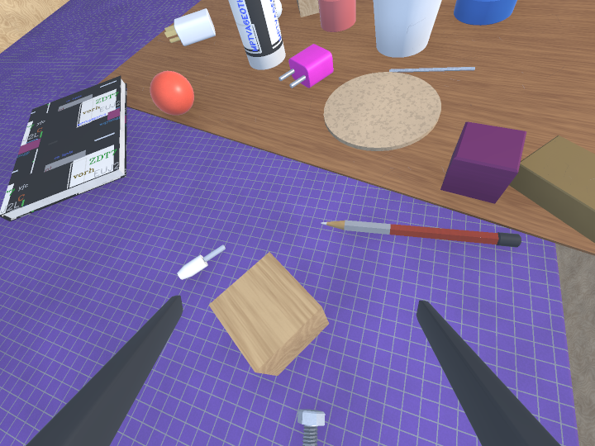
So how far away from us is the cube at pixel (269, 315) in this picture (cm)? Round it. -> 14cm
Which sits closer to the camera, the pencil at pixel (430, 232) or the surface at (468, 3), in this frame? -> the pencil at pixel (430, 232)
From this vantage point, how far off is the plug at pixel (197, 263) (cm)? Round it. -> 20cm
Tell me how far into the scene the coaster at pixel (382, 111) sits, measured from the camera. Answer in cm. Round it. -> 25cm
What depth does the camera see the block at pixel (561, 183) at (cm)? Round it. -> 17cm
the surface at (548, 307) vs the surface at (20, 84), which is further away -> the surface at (20, 84)
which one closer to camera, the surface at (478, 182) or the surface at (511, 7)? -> the surface at (478, 182)
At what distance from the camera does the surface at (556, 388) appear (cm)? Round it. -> 14cm
